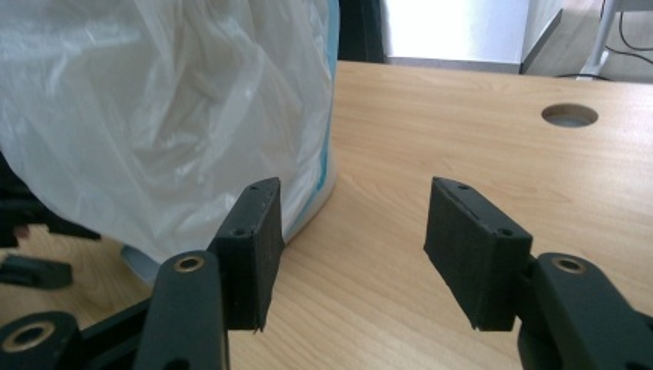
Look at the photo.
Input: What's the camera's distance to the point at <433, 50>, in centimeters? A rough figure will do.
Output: Around 185 centimeters
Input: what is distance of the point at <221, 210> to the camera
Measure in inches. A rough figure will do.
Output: Around 8 inches
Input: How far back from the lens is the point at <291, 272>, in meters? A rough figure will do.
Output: Around 0.28 meters
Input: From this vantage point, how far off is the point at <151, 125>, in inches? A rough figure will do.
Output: Around 7 inches
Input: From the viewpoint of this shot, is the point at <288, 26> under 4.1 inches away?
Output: Nope
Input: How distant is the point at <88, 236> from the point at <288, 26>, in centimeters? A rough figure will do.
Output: Around 26 centimeters
